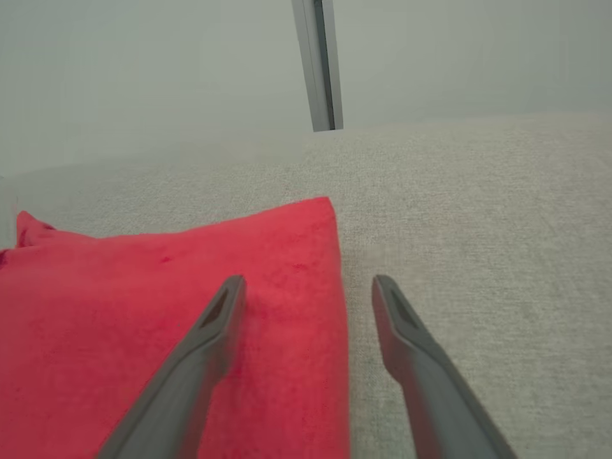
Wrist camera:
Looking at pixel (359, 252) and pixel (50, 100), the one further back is pixel (50, 100).
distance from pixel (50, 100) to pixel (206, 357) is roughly 93.4 cm
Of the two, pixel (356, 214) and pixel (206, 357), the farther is pixel (356, 214).
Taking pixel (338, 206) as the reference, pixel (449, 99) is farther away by 39.7 cm.
